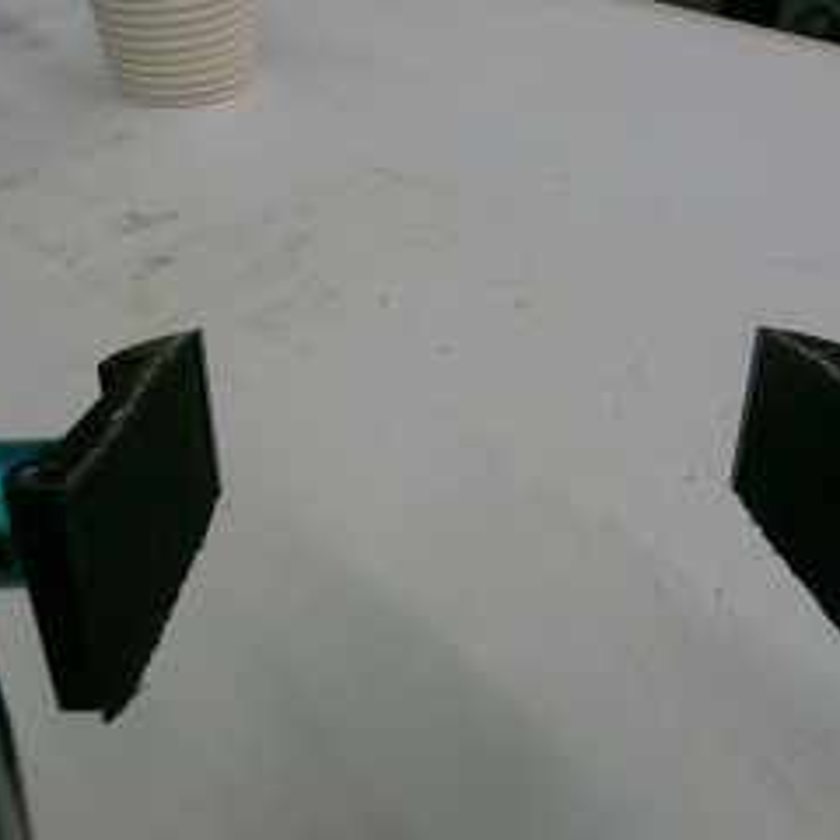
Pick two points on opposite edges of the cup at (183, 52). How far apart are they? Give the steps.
Real size ≈ 6.9 cm
Opposite edges: (103, 52), (253, 52)
Apparent size = 253 - 103 = 150 px
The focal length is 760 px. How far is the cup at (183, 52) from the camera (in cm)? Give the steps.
Distance = focal length · real size / apparent size = 760 · 6.9 / 150 = 35.0 cm
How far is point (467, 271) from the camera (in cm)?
26.0
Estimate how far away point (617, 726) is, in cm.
15.1
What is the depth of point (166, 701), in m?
0.156
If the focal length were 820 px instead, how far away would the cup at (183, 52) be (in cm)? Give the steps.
Distance = focal length · real size / apparent size = 820 · 6.9 / 150 = 37.7 cm
